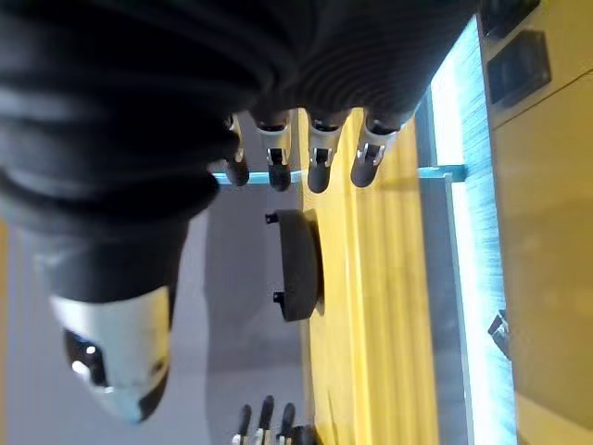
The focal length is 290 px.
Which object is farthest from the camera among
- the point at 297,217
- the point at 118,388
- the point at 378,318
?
the point at 297,217

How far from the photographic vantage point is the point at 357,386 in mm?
210

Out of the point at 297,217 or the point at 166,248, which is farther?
the point at 297,217

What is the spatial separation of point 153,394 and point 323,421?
0.330 meters

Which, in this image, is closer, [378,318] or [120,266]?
[120,266]

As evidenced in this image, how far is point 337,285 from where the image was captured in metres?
0.224

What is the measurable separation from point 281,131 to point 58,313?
11.8 cm

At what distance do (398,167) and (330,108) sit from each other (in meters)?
0.134

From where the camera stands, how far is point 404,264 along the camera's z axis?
0.212 m

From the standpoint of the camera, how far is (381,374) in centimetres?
20.7

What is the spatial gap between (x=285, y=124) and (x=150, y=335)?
11.2 centimetres

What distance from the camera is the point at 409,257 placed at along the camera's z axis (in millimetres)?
212

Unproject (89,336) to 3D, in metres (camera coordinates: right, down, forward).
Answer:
(-0.040, 0.021, 0.060)

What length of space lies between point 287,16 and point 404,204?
6.98 inches

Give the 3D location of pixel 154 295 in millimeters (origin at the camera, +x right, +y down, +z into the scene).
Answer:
(-27, 13, 63)

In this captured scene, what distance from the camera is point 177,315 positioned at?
81.1 centimetres

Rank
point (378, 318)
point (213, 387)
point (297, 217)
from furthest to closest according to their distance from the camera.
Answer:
point (213, 387)
point (297, 217)
point (378, 318)

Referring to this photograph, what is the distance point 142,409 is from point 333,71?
104 millimetres

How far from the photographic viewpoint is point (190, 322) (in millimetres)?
816

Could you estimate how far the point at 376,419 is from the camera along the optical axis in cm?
20.5

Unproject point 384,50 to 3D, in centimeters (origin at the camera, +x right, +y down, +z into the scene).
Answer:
(2.7, -4.9, 7.7)

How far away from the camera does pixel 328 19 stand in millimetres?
67

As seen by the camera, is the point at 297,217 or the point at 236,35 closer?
the point at 236,35
